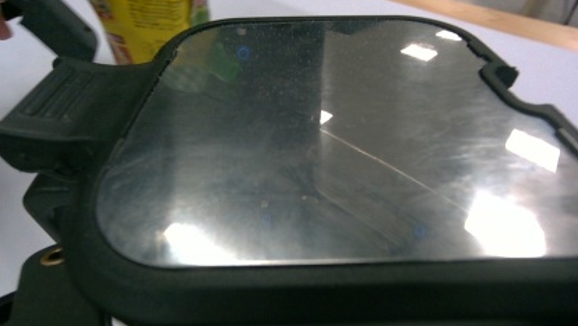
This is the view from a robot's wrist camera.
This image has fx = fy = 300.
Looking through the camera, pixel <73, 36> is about 5.6 inches away.
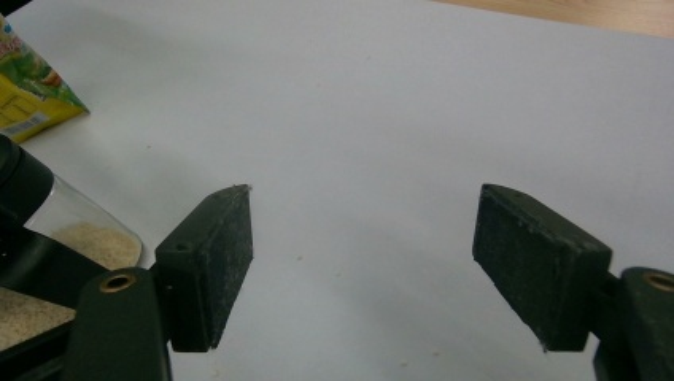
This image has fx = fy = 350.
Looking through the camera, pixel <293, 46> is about 10.9 inches away.
